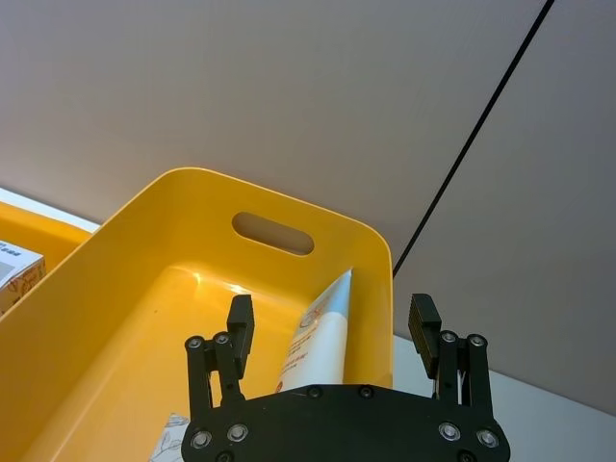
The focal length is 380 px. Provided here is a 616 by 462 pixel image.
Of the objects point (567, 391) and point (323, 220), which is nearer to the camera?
point (323, 220)

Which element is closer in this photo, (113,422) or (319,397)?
(319,397)

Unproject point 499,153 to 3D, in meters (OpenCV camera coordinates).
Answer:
(0.138, -0.056, 0.274)

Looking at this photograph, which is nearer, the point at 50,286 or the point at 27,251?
the point at 50,286

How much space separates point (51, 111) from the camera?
13.52 inches

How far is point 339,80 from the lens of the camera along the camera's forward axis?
271 mm

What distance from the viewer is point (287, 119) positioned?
29.7cm

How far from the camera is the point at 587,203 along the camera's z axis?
0.915 feet

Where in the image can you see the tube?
[321,337]

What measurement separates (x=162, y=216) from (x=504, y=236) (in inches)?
11.45

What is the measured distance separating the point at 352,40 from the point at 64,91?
0.255 meters

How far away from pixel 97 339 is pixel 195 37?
0.780ft

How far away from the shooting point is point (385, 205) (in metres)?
0.322

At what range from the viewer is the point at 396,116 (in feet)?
0.907

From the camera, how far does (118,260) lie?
0.285m

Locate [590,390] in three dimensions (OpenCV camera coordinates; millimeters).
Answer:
(290, 165, 387)

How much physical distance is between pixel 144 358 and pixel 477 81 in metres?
0.330

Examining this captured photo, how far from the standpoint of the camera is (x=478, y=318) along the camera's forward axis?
0.368 m
